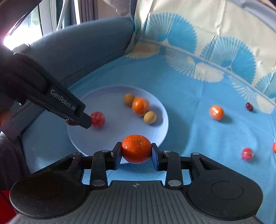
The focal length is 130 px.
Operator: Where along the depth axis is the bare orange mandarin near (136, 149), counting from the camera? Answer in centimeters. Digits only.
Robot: 11.9
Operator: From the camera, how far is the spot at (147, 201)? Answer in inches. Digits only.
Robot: 1.8
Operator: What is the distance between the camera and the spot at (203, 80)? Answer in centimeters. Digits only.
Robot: 40.0
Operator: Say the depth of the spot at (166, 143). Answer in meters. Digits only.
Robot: 0.236
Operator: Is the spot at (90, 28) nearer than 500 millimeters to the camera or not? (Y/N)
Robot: Y
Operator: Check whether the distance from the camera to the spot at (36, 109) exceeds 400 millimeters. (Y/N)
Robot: N
